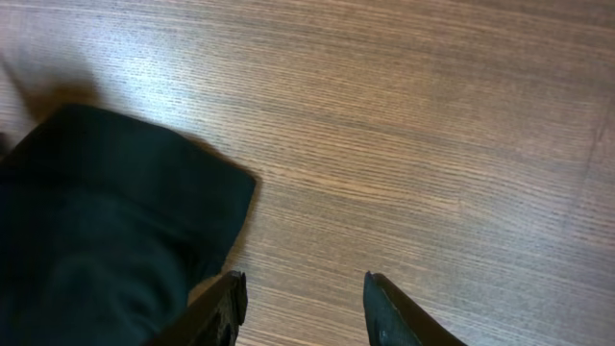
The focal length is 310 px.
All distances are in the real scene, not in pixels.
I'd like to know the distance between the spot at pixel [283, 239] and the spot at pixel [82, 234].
17 centimeters.
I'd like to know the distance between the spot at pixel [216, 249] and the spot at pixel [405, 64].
20 centimeters.
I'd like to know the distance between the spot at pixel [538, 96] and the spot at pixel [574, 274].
13 centimeters.
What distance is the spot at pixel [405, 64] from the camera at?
22 centimeters.
